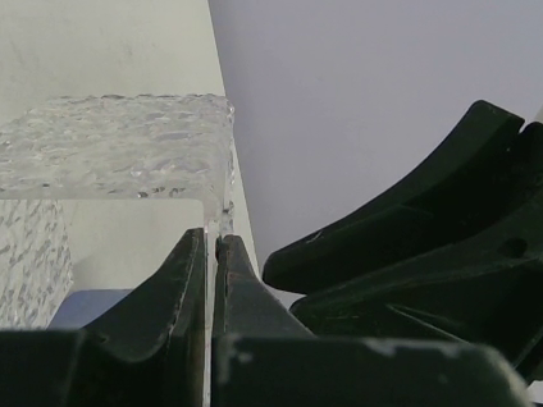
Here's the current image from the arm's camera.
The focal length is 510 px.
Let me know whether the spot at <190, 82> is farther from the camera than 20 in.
Yes
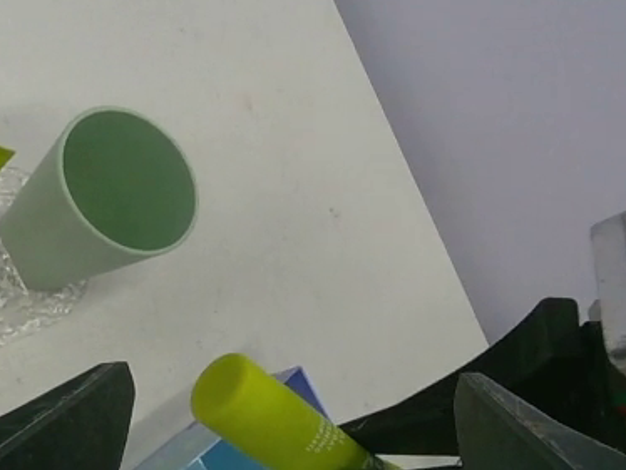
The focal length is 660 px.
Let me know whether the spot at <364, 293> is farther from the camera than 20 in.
Yes
